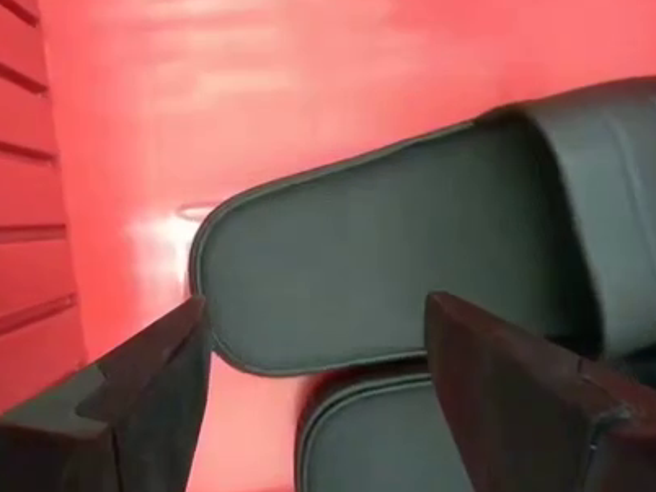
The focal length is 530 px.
For the TCP to aim directly at the strap @ (635, 134), the required in-plane correction is 0.111 m right and 0.025 m up.
Relative to the camera, the strap @ (635, 134) sits at a depth of 0.175 m.
